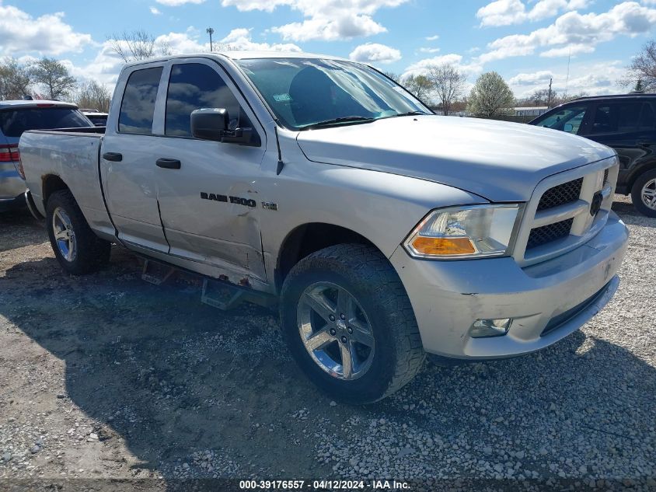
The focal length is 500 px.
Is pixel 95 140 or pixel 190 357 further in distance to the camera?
pixel 95 140

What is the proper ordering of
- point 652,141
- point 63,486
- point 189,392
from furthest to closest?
point 652,141, point 189,392, point 63,486

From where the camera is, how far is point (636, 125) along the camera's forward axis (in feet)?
24.4

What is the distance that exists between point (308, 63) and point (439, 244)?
2.01 meters

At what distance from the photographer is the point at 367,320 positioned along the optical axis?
2.55 metres

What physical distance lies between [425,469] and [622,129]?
7.13 metres

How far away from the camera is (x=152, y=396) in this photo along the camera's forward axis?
3077 millimetres

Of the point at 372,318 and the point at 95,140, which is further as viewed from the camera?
the point at 95,140

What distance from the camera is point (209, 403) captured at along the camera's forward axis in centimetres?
299

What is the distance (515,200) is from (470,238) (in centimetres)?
26

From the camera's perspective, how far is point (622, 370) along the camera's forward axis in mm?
3118

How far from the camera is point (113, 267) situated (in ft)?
18.2

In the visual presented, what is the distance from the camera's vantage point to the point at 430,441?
8.46 ft

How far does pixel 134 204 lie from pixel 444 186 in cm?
268

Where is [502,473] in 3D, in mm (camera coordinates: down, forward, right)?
(1076, 2343, 825)

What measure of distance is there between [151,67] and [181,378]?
2485 mm

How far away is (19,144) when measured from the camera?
5.51 meters

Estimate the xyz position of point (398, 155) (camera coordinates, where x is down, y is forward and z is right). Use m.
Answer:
(-0.46, 2.53, 0.36)

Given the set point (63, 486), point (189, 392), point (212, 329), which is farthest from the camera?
point (212, 329)

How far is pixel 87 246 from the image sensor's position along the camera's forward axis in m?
5.01

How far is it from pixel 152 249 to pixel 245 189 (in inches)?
57.1

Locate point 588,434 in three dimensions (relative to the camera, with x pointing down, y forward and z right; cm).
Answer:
(97, 257, 135)

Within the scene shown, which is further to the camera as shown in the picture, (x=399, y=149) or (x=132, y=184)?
(x=132, y=184)
